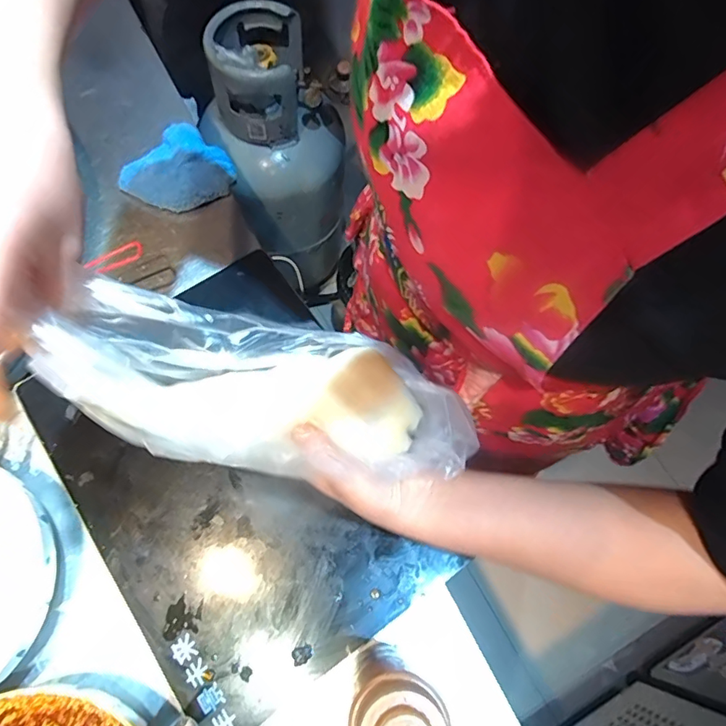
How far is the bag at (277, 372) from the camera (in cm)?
30.4
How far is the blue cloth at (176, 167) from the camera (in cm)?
60.2
